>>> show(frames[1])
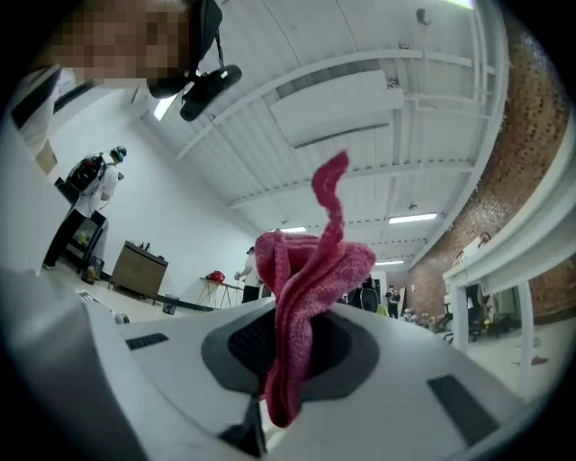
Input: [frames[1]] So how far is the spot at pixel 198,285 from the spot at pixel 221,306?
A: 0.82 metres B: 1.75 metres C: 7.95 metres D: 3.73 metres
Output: A: 0.82 metres
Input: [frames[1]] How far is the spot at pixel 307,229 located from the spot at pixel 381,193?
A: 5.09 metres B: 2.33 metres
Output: B: 2.33 metres
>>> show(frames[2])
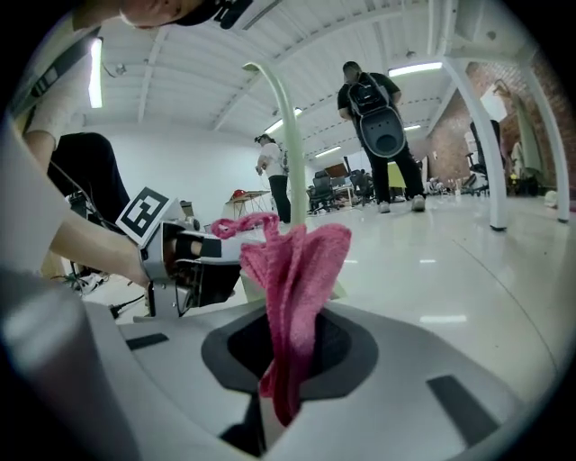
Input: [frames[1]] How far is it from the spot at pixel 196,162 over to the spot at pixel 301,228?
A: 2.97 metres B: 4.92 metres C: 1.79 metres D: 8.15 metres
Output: A: 2.97 metres
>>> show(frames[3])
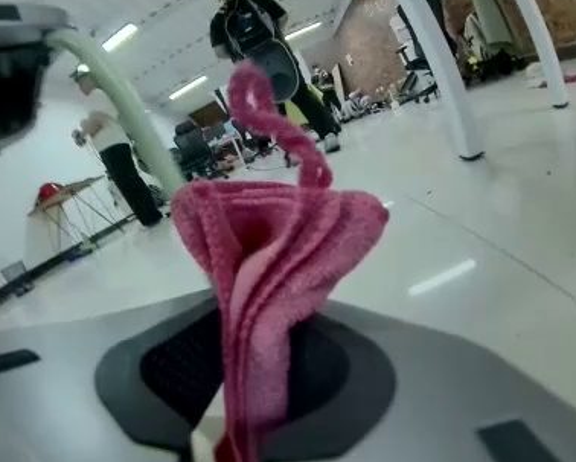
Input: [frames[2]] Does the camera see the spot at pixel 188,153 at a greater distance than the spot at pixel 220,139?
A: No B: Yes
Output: A: No
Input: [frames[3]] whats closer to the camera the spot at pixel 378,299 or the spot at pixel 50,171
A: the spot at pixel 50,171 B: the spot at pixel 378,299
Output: B: the spot at pixel 378,299
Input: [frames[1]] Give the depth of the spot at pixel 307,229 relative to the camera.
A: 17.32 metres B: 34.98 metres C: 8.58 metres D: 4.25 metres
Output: D: 4.25 metres
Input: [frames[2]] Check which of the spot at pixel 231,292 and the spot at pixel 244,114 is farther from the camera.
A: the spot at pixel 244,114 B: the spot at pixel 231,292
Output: A: the spot at pixel 244,114
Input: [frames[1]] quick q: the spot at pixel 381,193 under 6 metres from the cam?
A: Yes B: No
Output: A: Yes
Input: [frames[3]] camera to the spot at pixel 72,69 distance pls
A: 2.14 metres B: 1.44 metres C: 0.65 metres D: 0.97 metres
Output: A: 2.14 metres
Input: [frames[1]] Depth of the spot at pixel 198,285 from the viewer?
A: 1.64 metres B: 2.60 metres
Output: B: 2.60 metres
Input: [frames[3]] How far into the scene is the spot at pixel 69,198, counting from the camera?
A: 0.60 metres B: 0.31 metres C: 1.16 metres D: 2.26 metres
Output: D: 2.26 metres
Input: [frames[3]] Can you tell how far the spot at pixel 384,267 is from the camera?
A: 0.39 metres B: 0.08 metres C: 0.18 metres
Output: A: 0.39 metres
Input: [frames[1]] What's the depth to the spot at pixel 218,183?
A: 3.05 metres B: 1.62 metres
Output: A: 3.05 metres
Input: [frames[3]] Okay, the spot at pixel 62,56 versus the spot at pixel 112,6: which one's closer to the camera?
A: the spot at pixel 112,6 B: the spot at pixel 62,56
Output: A: the spot at pixel 112,6
